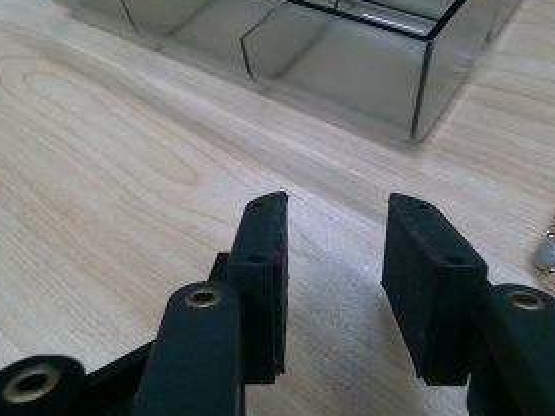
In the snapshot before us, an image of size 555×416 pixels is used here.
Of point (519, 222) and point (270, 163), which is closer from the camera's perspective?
point (519, 222)

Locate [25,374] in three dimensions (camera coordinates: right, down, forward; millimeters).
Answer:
(-32, 22, 57)

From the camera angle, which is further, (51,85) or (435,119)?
(51,85)

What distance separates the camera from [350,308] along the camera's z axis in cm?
11.1

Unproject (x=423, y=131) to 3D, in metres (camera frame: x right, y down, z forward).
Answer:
(0.045, -0.024, 0.133)

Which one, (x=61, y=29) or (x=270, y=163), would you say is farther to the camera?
(x=61, y=29)

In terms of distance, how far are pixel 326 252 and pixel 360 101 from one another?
0.047 metres

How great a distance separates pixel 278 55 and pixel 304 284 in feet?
0.236

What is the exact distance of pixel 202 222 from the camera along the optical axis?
0.437ft

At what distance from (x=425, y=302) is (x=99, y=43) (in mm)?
184

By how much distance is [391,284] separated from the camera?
10.5 cm

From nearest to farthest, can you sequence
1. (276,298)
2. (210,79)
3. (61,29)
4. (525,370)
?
(525,370)
(276,298)
(210,79)
(61,29)

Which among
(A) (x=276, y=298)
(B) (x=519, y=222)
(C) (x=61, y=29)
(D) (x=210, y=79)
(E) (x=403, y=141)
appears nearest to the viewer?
(A) (x=276, y=298)

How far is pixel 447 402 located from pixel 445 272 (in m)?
0.045

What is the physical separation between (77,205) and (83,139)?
0.031m

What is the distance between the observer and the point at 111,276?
126 millimetres

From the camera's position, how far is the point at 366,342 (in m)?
0.106

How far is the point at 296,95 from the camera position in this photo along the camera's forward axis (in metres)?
0.155

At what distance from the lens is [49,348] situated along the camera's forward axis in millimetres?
115

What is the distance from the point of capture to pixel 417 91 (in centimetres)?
11.4

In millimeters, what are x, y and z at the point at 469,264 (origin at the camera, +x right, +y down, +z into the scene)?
(31, 9, 68)

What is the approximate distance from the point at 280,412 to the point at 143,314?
1.76 inches

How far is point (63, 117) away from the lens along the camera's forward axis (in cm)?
16.9
